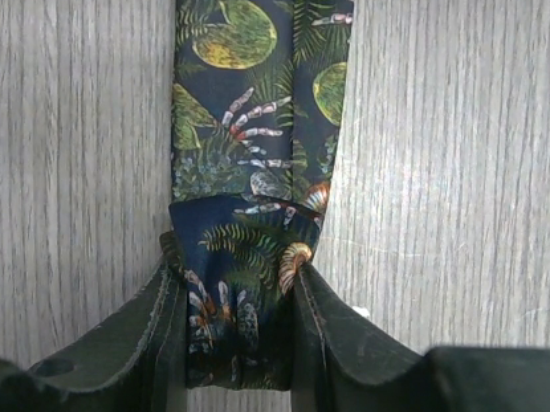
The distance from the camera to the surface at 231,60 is 5.7 in.
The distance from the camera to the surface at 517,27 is 6.3 in.
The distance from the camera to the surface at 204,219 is 5.5 in.
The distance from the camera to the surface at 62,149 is 5.7 in.
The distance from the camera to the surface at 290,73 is 5.8 in.
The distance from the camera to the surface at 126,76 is 5.8 in.
